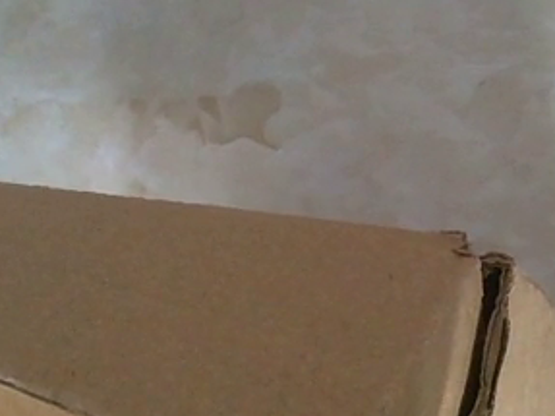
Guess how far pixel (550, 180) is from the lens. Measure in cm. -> 24.8 cm
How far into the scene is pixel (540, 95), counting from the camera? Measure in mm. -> 255 mm
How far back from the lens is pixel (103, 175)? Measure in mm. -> 346 mm
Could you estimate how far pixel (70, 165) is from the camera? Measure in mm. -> 357 mm
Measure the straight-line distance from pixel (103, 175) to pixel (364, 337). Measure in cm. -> 26.8 cm
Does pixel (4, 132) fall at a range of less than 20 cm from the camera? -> no
